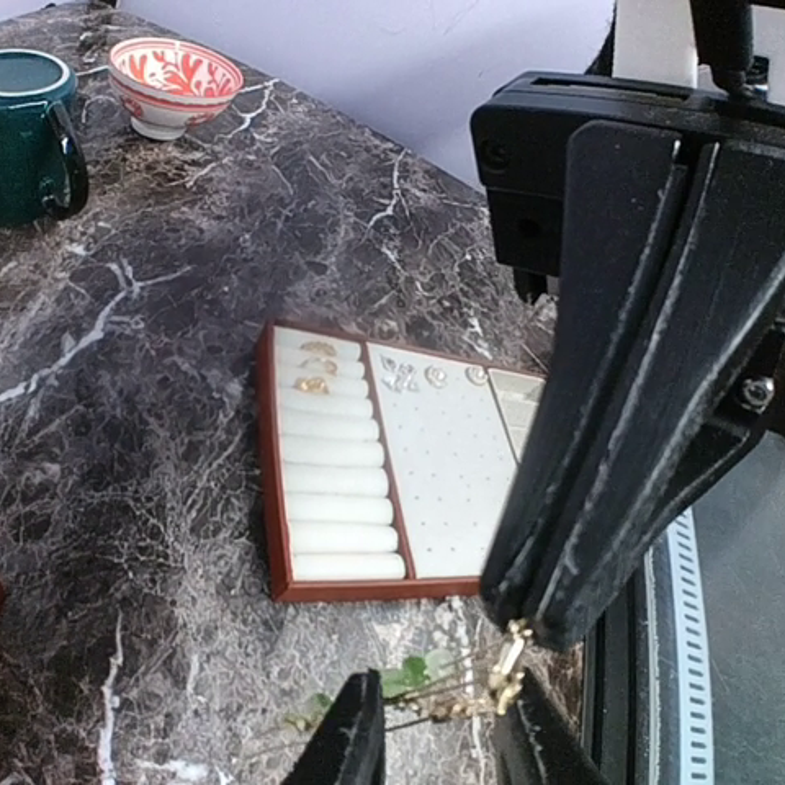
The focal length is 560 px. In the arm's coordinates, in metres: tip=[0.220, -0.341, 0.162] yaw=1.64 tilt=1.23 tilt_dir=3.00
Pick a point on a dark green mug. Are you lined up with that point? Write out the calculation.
Dark green mug: at (13, 162)
Where the gripper would land, going straight down: (441, 692)
Error right in the picture ≈ -0.216 m
Error up in the picture ≈ 0.237 m
Picture right, in the arm's axes = (cos(yaw), sin(yaw)) = (cos(1.64), sin(1.64)) = (-0.069, 0.998)
Picture up, in the arm's axes = (-sin(yaw), cos(yaw)) = (-0.998, -0.069)
Move = error right × picture right + error up × picture up = -0.216 × (-0.069, 0.998) + 0.237 × (-0.998, -0.069) = (-0.222, -0.232) m
Target = tip + move = (0.220, -0.341) + (-0.222, -0.232) = (-0.002, -0.573) m
Length of the move = √((-0.222)² + (-0.232)²) = 0.321 m
Lined up (within 0.02 m)? 0.321 ≥ 0.02, so no
